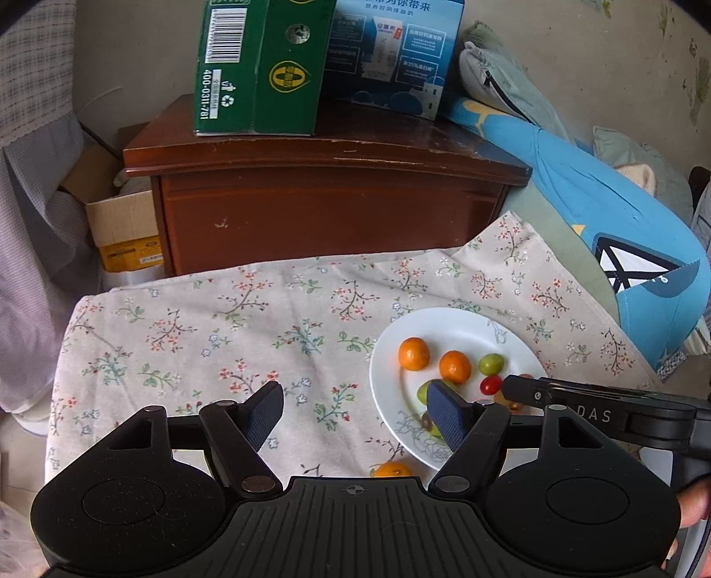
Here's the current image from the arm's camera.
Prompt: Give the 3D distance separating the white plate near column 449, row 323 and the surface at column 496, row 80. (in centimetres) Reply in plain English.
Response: Approximately 37.6 cm.

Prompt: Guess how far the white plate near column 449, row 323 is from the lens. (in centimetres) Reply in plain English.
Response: Somewhere near 36.8 cm.

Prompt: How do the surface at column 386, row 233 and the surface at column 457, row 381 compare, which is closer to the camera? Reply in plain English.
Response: Looks like the surface at column 457, row 381.

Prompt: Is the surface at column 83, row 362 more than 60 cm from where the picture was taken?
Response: No.

